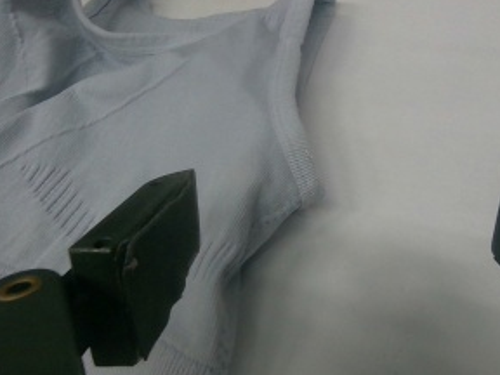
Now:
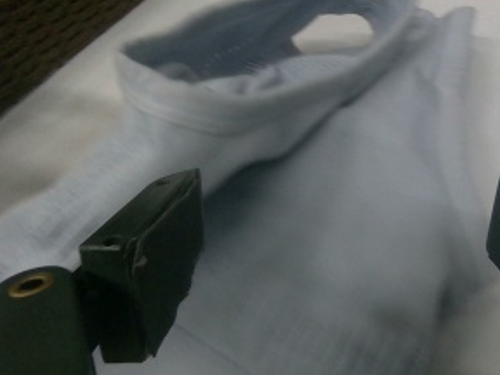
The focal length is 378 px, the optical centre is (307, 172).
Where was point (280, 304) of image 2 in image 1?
hidden
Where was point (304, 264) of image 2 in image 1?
hidden
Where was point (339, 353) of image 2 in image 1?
hidden
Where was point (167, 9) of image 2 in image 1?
out of view
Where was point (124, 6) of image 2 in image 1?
out of view
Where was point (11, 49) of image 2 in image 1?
out of view
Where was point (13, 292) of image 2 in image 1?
on the gripper
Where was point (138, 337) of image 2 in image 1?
on the gripper
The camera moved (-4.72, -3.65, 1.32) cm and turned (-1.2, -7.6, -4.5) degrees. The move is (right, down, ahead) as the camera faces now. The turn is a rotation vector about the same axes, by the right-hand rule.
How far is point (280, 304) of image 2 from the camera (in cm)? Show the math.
Same point in image 1: hidden, so can't triangulate
Depth by eye ≈ 14.6 cm
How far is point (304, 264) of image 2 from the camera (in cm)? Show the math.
Same point in image 1: hidden, so can't triangulate
Depth by eye ≈ 15.8 cm
